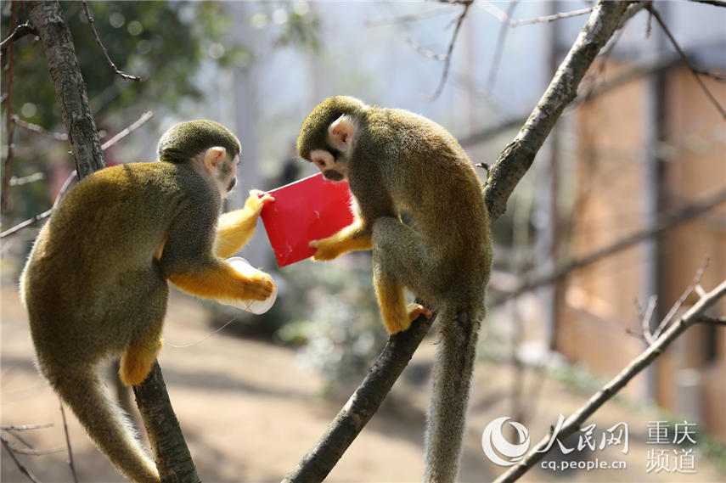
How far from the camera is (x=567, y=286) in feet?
34.1

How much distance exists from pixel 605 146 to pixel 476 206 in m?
7.89

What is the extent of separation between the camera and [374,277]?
236 centimetres

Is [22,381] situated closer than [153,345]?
No

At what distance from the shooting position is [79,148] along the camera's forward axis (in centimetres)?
204

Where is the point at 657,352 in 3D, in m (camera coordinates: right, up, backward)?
(1.05, -0.40, -2.35)

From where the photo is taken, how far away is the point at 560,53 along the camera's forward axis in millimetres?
9680

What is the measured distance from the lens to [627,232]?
9.02 m

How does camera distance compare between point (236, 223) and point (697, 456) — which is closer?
point (236, 223)

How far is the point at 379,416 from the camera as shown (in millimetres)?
7418

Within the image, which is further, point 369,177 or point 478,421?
point 478,421

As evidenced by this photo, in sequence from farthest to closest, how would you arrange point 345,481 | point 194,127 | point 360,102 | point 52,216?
1. point 345,481
2. point 360,102
3. point 194,127
4. point 52,216

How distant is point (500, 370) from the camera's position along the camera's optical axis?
9.84m

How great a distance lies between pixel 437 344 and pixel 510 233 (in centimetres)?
1257

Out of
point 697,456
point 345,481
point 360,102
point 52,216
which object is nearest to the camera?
point 52,216

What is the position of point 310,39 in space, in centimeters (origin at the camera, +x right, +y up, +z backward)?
(-54, 206, -670)

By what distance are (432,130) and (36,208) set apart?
15.2 ft

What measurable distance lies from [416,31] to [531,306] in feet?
33.8

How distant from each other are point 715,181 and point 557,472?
3.83 metres

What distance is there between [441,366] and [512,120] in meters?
5.47

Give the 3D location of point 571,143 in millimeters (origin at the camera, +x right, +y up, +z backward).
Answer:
(3180, 1487, -10023)

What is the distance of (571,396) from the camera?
8805 mm

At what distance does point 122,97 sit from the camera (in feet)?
16.9
